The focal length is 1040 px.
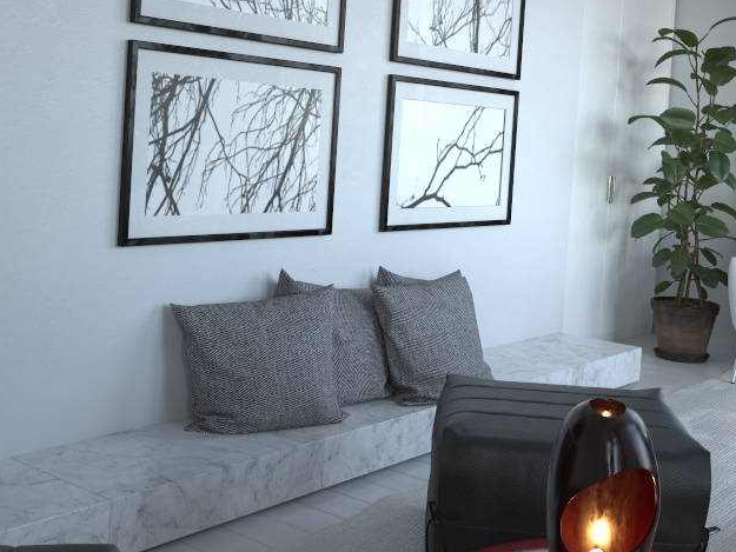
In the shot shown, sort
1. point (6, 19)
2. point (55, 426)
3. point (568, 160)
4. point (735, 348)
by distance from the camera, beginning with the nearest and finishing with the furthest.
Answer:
1. point (6, 19)
2. point (55, 426)
3. point (568, 160)
4. point (735, 348)

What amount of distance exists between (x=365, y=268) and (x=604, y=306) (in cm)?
198

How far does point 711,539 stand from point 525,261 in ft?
5.76

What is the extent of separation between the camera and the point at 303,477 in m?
2.76

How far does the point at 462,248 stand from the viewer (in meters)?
3.86

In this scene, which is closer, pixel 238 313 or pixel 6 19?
pixel 6 19

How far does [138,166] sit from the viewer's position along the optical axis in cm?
267

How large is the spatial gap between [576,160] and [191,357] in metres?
2.43

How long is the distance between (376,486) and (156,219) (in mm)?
939

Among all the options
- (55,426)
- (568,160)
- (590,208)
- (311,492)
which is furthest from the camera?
(590,208)

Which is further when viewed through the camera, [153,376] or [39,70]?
[153,376]

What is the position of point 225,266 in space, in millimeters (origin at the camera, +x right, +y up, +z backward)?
(-400, 29, -2973)

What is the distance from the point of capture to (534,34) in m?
4.06

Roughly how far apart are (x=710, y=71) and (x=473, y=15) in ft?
4.92

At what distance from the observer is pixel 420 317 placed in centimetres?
324

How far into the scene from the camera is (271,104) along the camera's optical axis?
3.00 m

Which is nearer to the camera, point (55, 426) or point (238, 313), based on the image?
point (55, 426)

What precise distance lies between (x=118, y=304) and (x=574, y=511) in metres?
1.52

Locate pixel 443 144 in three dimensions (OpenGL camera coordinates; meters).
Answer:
(0.27, 0.47, -3.66)

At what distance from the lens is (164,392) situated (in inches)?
113

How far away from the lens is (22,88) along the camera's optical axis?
2.41 m

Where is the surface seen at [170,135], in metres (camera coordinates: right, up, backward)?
(-0.52, 0.37, -2.74)

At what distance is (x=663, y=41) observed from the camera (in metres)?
5.21
